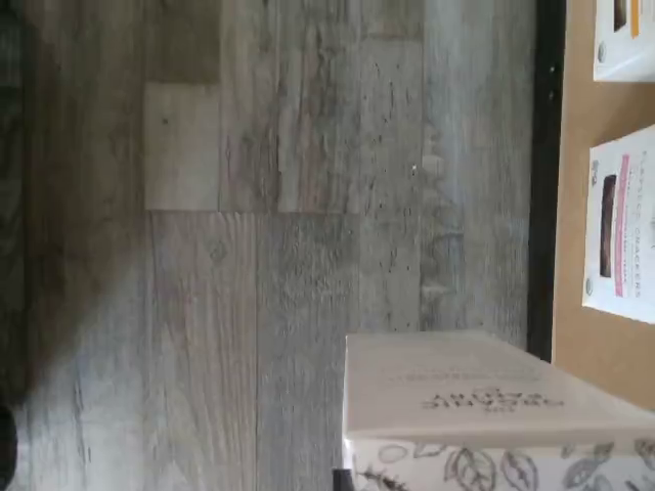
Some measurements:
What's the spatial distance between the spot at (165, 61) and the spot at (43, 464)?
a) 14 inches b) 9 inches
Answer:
a) 14 inches
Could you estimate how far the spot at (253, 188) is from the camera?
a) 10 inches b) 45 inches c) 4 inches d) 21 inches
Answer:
d) 21 inches
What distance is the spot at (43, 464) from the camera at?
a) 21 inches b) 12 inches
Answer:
a) 21 inches
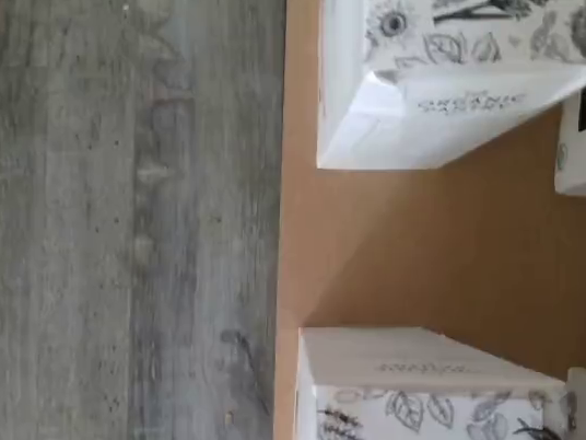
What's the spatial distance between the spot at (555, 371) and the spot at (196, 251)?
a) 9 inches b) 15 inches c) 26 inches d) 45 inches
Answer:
a) 9 inches
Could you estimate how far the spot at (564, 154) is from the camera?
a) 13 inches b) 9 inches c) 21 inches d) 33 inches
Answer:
a) 13 inches
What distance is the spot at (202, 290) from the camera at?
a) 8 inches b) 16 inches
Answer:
b) 16 inches
